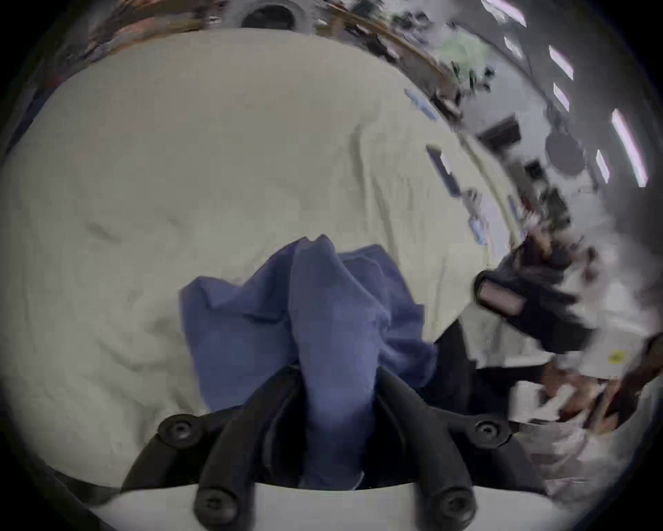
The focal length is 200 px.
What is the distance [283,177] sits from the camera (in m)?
0.234

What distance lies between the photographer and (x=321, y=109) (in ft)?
0.988

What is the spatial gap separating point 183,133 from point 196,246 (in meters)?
0.175

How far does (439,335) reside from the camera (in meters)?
0.300

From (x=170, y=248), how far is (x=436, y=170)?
22.56 inches

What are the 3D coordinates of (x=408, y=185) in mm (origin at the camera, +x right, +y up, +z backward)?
(152, 160, -353)

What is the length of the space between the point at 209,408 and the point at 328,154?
366mm

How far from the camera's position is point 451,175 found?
1.552 ft

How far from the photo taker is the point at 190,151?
0.181 metres

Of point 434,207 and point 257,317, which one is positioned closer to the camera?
point 257,317

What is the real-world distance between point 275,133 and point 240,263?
8.00 inches

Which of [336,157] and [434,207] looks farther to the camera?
[434,207]

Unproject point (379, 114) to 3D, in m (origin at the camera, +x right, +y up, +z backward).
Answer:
(0.119, 0.378, -0.387)

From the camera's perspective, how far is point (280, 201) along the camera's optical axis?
22.6 cm

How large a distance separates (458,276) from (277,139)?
0.425 m

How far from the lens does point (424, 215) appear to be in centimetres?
35.3

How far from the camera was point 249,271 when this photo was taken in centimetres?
19.2

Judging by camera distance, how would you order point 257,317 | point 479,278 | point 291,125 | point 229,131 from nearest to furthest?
1. point 479,278
2. point 257,317
3. point 229,131
4. point 291,125

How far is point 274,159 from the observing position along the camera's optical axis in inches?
9.22

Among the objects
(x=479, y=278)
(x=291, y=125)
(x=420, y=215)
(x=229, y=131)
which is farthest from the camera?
(x=420, y=215)

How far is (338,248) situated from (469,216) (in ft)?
1.474

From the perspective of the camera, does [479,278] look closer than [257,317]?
Yes

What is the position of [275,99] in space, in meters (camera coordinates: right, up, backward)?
(-0.101, 0.297, -0.259)
